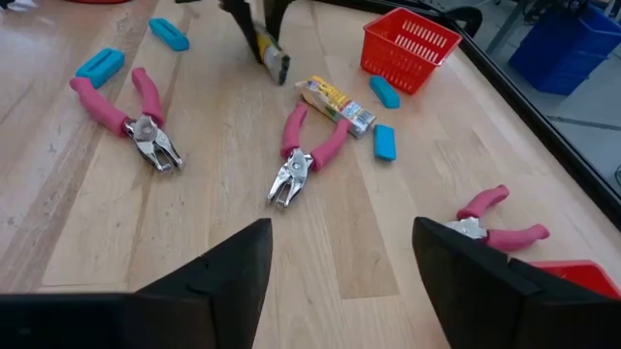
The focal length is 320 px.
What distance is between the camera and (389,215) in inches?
11.14

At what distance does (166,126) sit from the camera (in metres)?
0.291

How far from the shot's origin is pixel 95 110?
10.47 inches

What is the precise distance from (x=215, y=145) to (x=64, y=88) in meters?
0.153

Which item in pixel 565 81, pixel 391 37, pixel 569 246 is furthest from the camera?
pixel 565 81

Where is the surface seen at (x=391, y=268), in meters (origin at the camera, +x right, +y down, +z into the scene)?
(0.063, 0.072, 0.247)

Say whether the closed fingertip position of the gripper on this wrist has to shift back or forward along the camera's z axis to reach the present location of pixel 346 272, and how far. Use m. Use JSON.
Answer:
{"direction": "forward", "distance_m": 0.126}

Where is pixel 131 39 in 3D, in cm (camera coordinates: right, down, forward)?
(-21.2, -16.1, 36.9)

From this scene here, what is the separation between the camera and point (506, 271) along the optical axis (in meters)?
0.067

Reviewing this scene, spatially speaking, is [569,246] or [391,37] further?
[391,37]

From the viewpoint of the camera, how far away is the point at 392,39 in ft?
1.665

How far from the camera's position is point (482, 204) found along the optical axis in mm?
297

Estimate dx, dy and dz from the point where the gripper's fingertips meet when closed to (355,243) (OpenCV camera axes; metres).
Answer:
(0.025, 0.036, 0.145)

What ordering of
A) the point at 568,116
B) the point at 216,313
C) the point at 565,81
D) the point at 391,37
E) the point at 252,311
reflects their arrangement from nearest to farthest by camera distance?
1. the point at 216,313
2. the point at 252,311
3. the point at 391,37
4. the point at 568,116
5. the point at 565,81

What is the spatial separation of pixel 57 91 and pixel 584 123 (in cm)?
315.3

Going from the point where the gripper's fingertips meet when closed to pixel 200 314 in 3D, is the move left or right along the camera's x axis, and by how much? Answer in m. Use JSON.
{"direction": "left", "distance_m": 0.030}

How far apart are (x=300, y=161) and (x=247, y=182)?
1.94 inches

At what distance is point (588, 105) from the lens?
2629 mm

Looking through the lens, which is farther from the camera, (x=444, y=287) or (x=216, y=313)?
(x=444, y=287)

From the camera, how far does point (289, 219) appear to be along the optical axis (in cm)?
25.5

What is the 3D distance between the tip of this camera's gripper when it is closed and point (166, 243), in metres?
0.158

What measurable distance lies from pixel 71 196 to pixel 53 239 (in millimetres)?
35

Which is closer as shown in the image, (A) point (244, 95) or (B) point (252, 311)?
(B) point (252, 311)

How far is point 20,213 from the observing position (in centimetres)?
20.7

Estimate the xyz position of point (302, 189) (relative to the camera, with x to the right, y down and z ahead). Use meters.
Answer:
(-0.008, 0.012, 0.279)

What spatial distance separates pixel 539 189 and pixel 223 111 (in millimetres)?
367

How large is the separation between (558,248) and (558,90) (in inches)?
123.83
